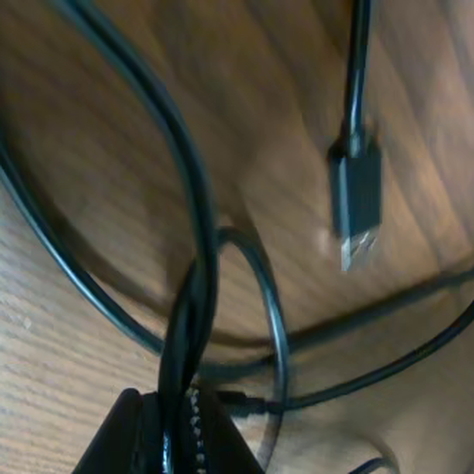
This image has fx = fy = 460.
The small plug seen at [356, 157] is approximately 1.4 cm in width.
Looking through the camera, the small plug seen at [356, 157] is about 12.7 cm away.
